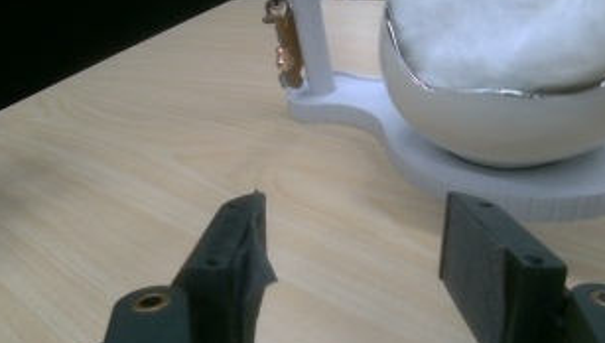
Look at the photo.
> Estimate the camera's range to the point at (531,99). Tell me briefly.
Around 6.5 inches.
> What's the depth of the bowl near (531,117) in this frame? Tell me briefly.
Roughly 6.7 inches from the viewpoint.
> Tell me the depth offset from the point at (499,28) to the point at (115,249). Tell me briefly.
by 2.9 inches
